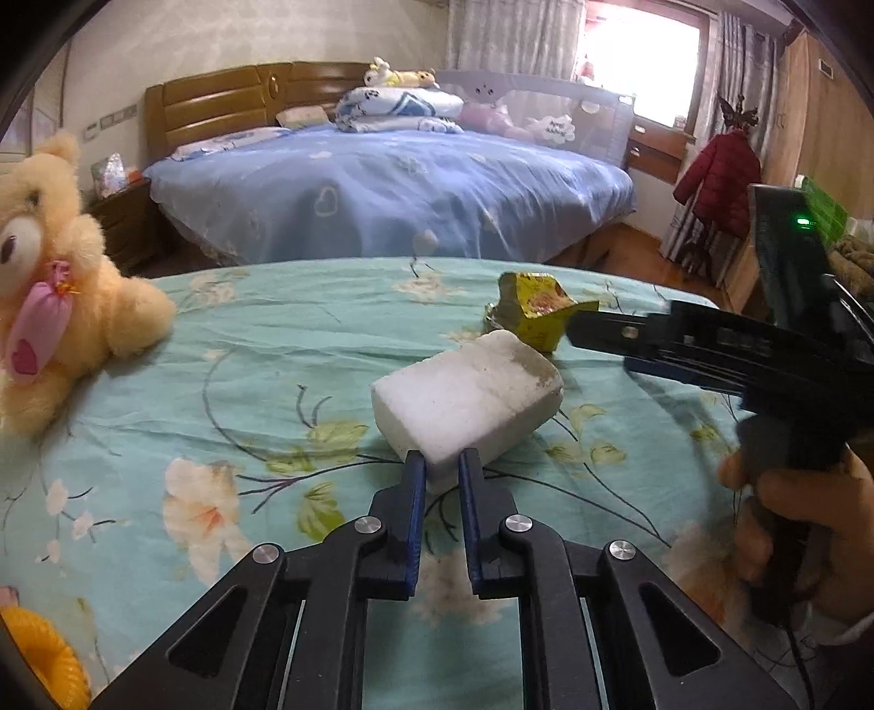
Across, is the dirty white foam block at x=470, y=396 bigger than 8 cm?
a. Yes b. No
b. No

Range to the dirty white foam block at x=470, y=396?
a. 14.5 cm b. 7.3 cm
a. 14.5 cm

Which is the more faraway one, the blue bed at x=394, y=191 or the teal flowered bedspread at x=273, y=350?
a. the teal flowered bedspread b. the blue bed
b. the blue bed

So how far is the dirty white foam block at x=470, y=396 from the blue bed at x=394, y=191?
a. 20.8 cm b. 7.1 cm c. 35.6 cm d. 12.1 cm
c. 35.6 cm

